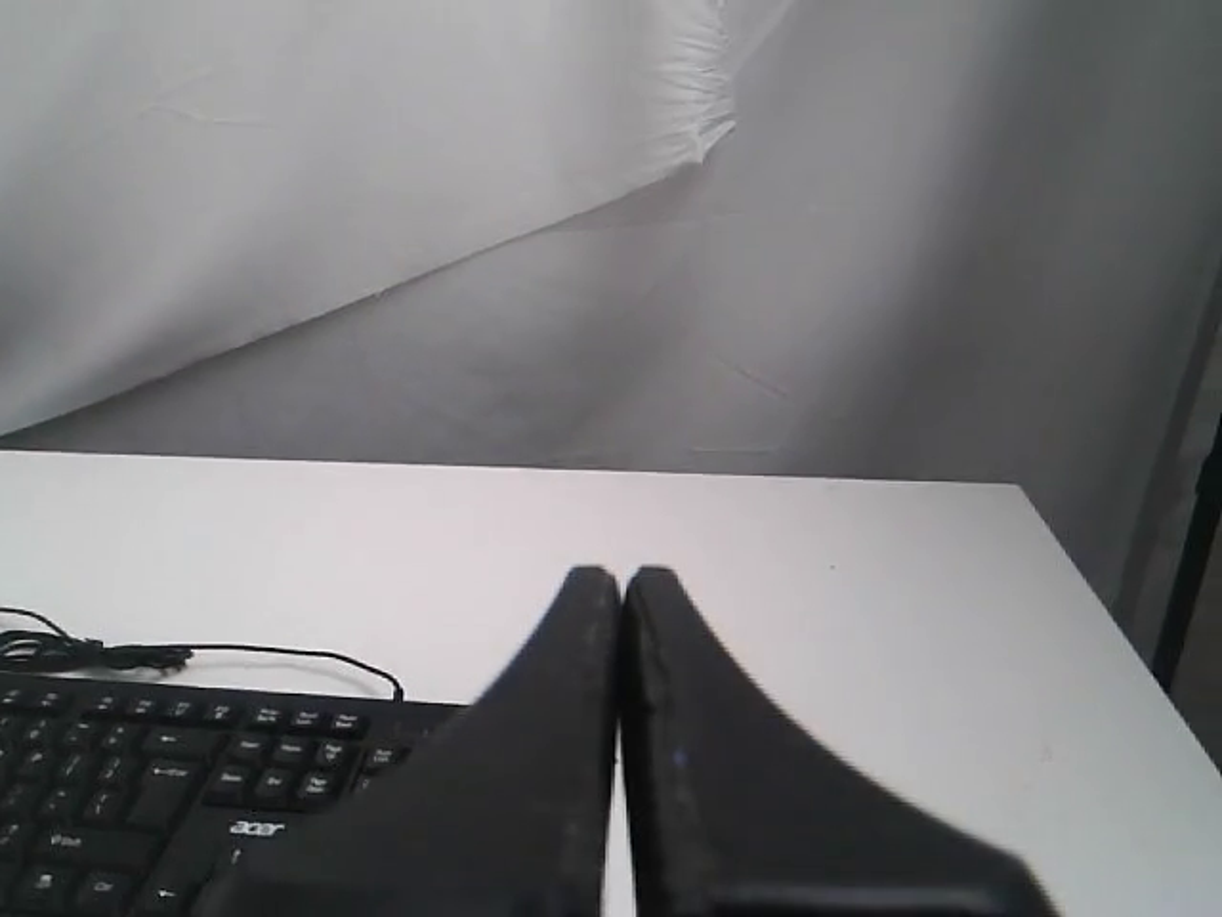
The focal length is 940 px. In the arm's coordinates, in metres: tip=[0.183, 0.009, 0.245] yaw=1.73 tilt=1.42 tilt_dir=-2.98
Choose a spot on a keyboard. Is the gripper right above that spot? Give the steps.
Keyboard: at (138, 788)
Going straight down, the gripper lands: below the picture
Offset right in the picture ≈ -0.205 m
Offset up in the picture ≈ 0.197 m
Picture right, in the arm's axes = (cos(yaw), sin(yaw)) = (cos(1.73), sin(1.73)) = (-0.159, 0.987)
Picture up, in the arm's axes = (-sin(yaw), cos(yaw)) = (-0.987, -0.159)
Move = offset right · picture right + offset up · picture up = -0.205 · (-0.159, 0.987) + 0.197 · (-0.987, -0.159) = (-0.162, -0.234) m
Goal = tip + move = (0.183, 0.009) + (-0.162, -0.234) = (0.021, -0.225) m
Length of the move = √((-0.162)² + (-0.234)²) = 0.285 m
Lined up (within 0.02 m)? 0.285 ≥ 0.02, so no
